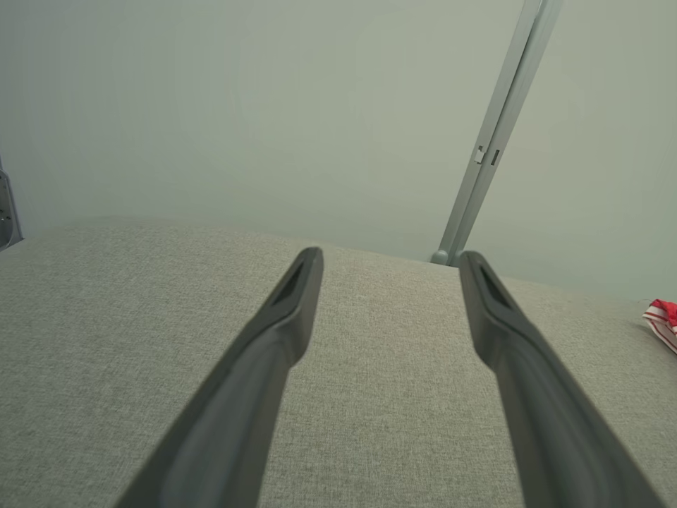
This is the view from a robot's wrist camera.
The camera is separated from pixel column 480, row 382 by 0.272 m.
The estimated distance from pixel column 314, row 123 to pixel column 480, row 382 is 0.468 m.
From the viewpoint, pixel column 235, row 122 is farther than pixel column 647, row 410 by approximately 0.313 m.
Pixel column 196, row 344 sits 0.267 m from the camera.
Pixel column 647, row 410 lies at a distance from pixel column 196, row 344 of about 0.379 m.
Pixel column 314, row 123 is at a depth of 0.578 m.
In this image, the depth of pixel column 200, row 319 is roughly 0.290 m.
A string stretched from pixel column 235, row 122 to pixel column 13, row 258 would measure 0.360 m.
